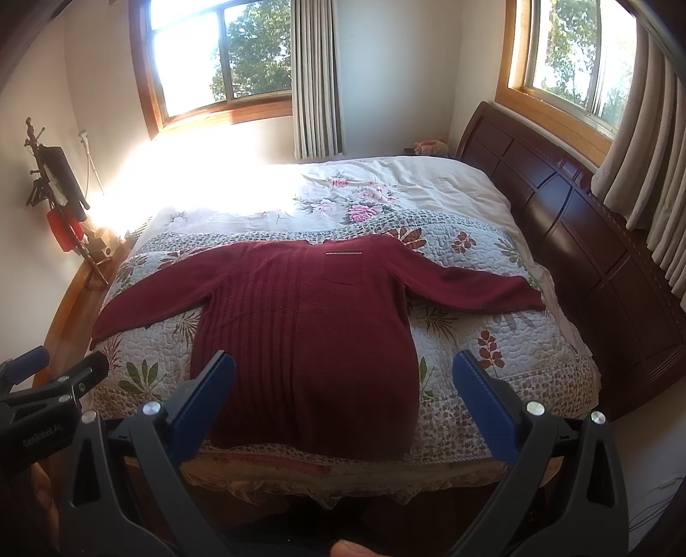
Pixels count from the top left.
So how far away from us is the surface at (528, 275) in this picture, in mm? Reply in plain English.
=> The distance between the lens and the surface at (528, 275) is 615 mm.
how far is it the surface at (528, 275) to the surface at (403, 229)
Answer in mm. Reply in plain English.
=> The Euclidean distance from the surface at (528, 275) to the surface at (403, 229) measures 397 mm.
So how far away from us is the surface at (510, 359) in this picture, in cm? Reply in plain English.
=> From the viewpoint of this photo, the surface at (510, 359) is 47.0 cm away.
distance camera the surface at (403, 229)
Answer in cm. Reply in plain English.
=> From the lens, the surface at (403, 229) is about 74.6 cm away.
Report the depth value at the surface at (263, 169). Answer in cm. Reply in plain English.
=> The z-distance from the camera to the surface at (263, 169) is 152.1 cm.
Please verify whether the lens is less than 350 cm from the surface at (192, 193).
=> Yes
